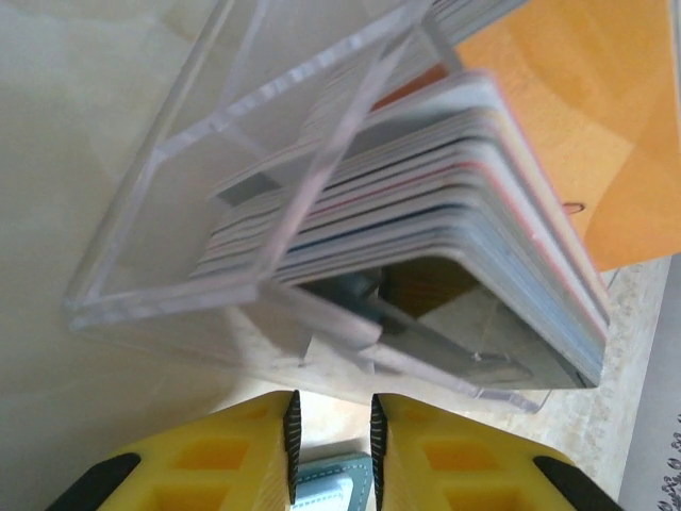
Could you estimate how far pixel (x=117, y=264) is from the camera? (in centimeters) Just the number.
7.8
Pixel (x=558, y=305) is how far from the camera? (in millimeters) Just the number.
75
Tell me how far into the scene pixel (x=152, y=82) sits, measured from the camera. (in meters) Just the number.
0.077
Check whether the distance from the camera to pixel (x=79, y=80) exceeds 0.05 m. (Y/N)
Y
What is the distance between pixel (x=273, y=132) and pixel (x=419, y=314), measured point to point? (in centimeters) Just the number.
5.4
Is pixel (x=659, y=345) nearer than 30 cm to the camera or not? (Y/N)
N
